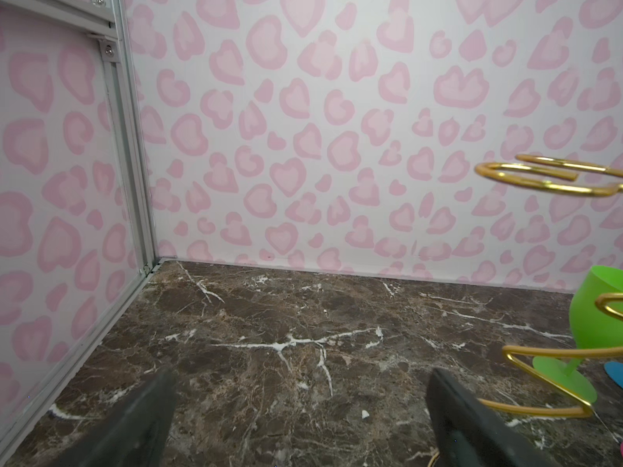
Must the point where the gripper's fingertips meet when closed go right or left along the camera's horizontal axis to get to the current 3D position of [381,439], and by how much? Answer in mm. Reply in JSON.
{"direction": "right", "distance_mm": 86}

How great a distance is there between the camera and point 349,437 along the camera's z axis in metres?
0.30

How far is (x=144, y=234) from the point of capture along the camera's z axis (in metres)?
0.53

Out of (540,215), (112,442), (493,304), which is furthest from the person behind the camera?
(540,215)

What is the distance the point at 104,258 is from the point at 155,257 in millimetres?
124

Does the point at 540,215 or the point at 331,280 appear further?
the point at 540,215

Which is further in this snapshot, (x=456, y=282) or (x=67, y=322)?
(x=456, y=282)

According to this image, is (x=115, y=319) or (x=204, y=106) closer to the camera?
(x=115, y=319)

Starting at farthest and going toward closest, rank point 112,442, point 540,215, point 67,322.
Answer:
point 540,215 → point 67,322 → point 112,442

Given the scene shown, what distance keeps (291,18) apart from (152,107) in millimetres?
286

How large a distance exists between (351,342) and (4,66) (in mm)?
546

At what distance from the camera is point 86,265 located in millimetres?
409

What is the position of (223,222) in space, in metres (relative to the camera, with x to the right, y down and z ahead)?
(-0.194, -0.021, 0.563)

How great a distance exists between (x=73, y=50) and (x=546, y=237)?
3.121ft

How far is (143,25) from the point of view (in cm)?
41.5

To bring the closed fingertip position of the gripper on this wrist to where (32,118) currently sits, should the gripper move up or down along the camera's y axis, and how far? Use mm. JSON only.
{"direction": "up", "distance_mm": 184}

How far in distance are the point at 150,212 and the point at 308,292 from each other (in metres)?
0.37

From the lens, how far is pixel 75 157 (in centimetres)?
37.1

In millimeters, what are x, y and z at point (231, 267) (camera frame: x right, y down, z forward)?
(-174, 70, 554)

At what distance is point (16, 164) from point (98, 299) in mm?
241

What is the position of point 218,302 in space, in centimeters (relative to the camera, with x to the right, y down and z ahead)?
(-16.8, 11.5, 46.1)

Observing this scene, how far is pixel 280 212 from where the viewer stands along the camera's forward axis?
56.3 centimetres

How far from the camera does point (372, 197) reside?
22.18 inches

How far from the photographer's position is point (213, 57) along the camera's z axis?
1.451 feet

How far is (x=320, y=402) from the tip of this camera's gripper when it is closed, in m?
0.28

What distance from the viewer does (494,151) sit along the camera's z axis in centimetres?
54.4

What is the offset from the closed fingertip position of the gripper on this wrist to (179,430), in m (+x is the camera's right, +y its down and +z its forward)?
(-0.141, 0.154, 0.188)
